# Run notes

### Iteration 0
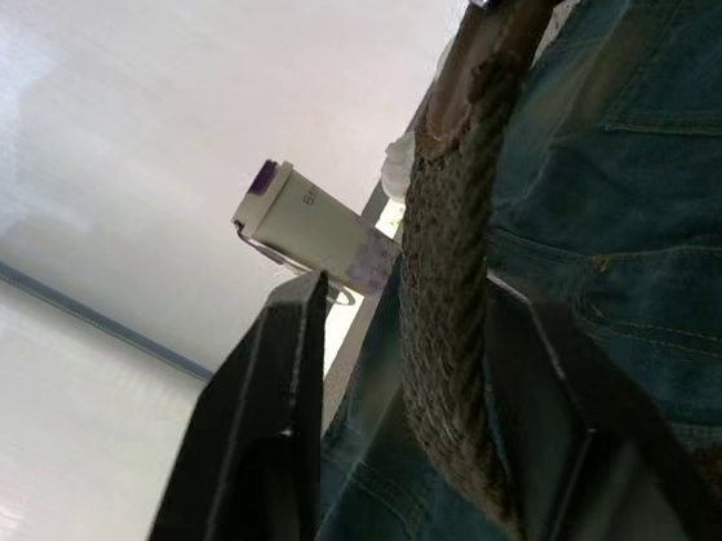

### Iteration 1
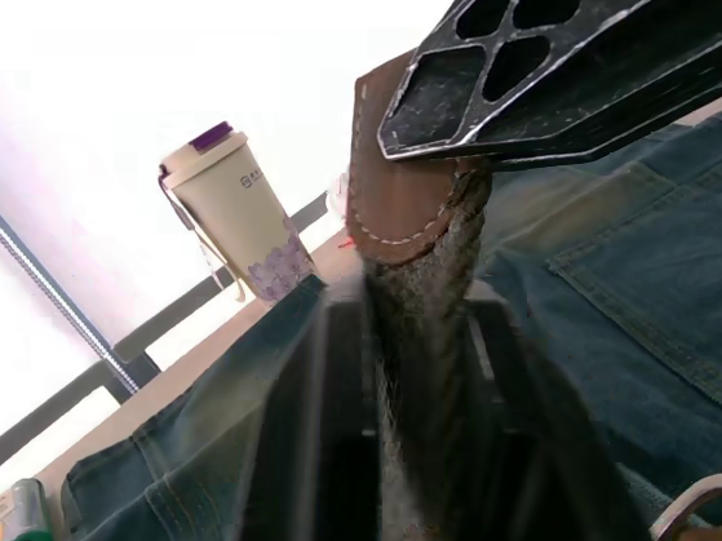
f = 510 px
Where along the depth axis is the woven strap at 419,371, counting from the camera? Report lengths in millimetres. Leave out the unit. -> 81
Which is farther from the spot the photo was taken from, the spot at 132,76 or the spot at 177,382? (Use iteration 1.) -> spot at 132,76
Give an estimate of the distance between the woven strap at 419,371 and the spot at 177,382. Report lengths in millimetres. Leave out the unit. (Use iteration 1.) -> 454
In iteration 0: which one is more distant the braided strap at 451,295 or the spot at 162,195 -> spot at 162,195
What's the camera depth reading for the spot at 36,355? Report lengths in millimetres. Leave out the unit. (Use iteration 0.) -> 698
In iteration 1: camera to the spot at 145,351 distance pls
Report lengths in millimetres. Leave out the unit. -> 687
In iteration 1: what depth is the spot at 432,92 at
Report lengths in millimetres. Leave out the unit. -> 80
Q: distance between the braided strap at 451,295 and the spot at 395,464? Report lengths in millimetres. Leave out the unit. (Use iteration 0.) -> 285
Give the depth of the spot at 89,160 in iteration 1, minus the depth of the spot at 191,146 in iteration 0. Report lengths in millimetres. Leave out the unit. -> -119
